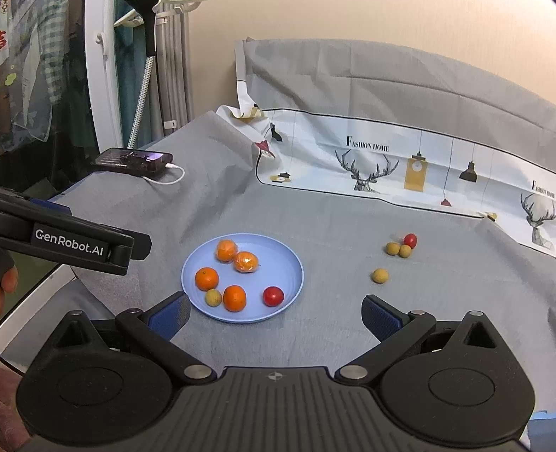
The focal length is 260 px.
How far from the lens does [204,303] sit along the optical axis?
1.253ft

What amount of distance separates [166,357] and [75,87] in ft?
5.216

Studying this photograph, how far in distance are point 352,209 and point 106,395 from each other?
24.95 inches

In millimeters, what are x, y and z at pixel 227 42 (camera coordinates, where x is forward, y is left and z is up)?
(873, 201, 744)

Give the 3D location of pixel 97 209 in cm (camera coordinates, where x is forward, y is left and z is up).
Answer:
(33.0, 27.1, 2.6)

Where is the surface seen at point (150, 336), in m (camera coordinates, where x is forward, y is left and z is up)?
(0.070, 0.039, -0.034)

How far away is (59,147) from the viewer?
1066mm

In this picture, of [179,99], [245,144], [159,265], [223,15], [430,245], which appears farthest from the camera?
[179,99]

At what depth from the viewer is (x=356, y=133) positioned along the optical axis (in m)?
0.703

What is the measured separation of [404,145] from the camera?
0.668m

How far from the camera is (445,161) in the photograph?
0.632 m

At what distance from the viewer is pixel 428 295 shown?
0.410 meters

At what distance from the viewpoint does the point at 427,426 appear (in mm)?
34

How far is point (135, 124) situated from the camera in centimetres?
74.1

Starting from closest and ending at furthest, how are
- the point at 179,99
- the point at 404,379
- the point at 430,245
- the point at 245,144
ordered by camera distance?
the point at 404,379, the point at 430,245, the point at 245,144, the point at 179,99

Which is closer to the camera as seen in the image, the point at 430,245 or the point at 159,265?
the point at 159,265

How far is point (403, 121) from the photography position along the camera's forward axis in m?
0.643

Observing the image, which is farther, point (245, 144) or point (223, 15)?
point (223, 15)

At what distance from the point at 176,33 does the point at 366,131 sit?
0.863 m

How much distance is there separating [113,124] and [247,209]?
32.91 inches

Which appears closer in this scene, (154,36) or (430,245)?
(430,245)

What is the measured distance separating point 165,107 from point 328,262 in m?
0.846

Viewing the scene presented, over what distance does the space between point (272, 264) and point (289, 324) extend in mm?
123
